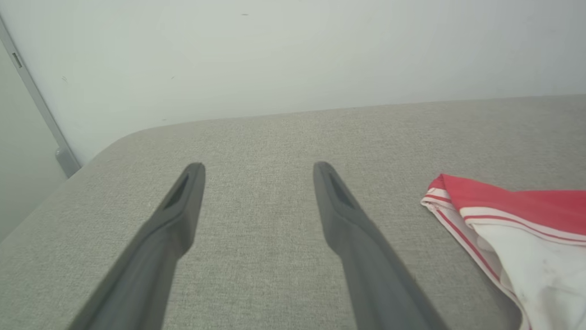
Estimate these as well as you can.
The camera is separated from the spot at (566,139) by thirty-four centimetres.
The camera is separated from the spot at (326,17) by fifty-nine centimetres.
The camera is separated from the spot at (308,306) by twenty-one centimetres.
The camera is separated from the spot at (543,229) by twenty-two centimetres.
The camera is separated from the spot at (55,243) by twenty-eight centimetres.
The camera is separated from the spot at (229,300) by twenty-two centimetres.
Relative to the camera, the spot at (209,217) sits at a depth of twenty-eight centimetres.
